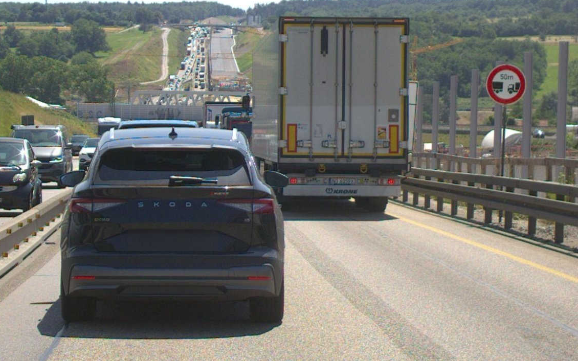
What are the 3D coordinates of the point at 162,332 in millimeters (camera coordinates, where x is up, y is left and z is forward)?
(-1192, 995, 13812)

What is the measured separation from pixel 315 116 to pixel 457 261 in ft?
41.8

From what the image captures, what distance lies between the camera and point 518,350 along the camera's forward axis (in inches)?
510

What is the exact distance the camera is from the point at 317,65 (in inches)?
1360

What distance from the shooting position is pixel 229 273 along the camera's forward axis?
13.2 meters

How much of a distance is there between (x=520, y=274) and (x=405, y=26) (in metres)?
14.8

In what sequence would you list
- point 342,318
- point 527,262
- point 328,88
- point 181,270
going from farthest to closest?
point 328,88 > point 527,262 > point 342,318 > point 181,270

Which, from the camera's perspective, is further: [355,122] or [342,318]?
[355,122]

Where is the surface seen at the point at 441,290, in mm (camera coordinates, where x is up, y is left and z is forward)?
(-1123, -1565, 18072)

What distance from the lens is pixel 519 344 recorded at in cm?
1341

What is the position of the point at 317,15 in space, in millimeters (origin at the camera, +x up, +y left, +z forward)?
(3235, -555, 34538)

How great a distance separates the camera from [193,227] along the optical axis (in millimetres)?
13045

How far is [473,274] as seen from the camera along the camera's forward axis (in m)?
20.3

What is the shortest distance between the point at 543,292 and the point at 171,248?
5936 millimetres

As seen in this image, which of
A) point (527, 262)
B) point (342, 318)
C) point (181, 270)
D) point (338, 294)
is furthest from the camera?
point (527, 262)

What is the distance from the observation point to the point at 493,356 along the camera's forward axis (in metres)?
12.6

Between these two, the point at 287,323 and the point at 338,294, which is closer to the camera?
the point at 287,323

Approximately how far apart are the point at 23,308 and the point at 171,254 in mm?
2878

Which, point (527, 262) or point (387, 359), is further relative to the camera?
point (527, 262)

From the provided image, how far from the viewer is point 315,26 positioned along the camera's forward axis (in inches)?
1354

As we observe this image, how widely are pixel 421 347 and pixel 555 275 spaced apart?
762 centimetres

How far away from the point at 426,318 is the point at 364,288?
2905mm

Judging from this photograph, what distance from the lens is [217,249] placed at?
1309 centimetres
